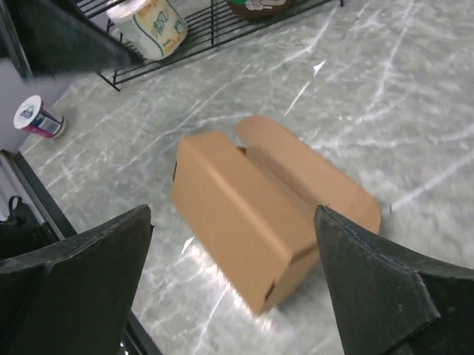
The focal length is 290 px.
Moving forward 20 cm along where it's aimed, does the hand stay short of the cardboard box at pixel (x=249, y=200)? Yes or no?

no

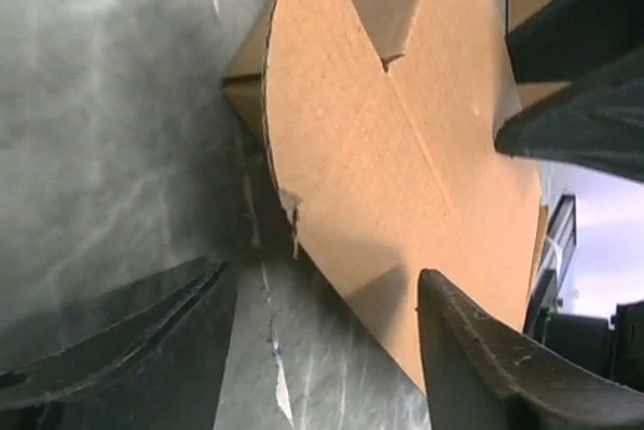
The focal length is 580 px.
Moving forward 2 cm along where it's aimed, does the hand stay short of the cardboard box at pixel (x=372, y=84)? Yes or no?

yes

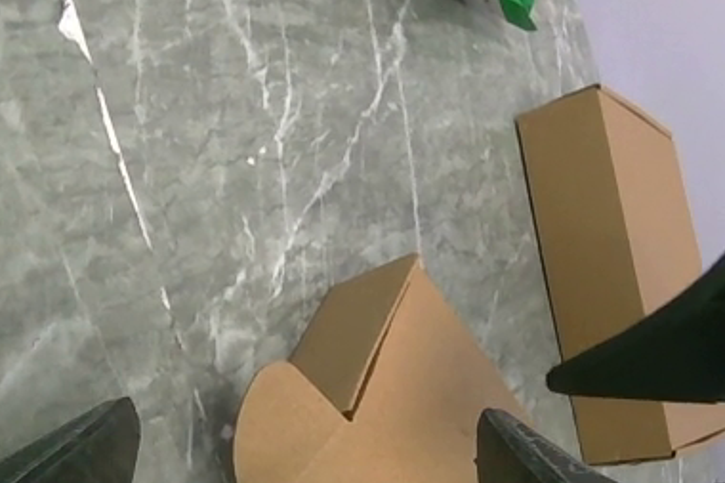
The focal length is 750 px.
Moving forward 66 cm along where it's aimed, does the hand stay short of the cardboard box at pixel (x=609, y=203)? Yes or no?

no

